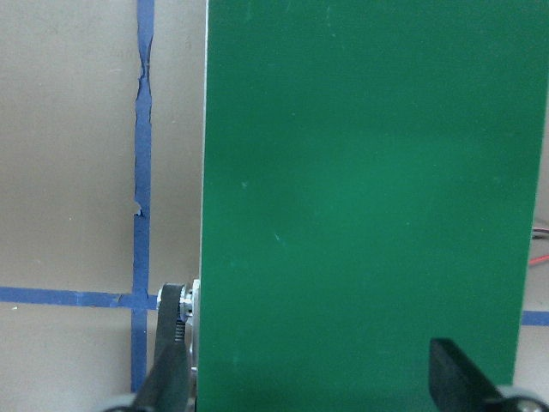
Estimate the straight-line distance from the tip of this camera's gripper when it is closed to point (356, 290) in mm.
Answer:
38

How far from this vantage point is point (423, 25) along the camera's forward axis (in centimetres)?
17.0

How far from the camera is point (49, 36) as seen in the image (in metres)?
0.237

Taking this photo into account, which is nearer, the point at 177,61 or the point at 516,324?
the point at 516,324

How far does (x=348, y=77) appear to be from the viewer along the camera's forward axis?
0.561 ft

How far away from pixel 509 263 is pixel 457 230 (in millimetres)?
29

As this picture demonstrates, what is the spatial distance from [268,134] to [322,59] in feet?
0.128

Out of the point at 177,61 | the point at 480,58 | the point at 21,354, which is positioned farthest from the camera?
the point at 21,354

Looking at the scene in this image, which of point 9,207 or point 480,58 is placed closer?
point 480,58

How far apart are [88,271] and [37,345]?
2.43 inches

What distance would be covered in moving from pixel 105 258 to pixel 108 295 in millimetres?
24

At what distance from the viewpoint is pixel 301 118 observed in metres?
0.172

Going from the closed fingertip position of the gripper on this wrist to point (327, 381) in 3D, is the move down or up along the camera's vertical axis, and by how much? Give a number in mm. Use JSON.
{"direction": "down", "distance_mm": 25}

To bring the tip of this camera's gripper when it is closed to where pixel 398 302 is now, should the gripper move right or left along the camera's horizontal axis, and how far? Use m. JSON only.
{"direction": "right", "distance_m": 0.044}

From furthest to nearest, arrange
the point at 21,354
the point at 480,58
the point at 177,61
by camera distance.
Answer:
the point at 21,354 → the point at 177,61 → the point at 480,58

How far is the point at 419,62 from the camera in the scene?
0.562 ft

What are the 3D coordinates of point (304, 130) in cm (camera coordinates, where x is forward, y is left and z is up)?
(17.3, -1.2, 3.3)

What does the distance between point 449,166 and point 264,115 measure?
0.084 meters

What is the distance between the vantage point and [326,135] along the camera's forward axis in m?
0.174

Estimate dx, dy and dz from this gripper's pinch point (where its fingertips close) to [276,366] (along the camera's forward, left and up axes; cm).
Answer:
(2.5, 1.2, -1.7)

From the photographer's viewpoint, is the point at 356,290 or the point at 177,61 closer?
the point at 356,290

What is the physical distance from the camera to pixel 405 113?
6.83 inches

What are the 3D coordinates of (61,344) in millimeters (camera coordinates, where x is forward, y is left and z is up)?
(259, 140, -90)

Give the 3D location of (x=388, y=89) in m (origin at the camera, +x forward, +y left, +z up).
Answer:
(0.172, -0.048, 0.050)

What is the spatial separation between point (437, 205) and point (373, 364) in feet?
0.260

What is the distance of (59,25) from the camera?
0.774 feet

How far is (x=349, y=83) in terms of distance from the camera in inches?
6.75
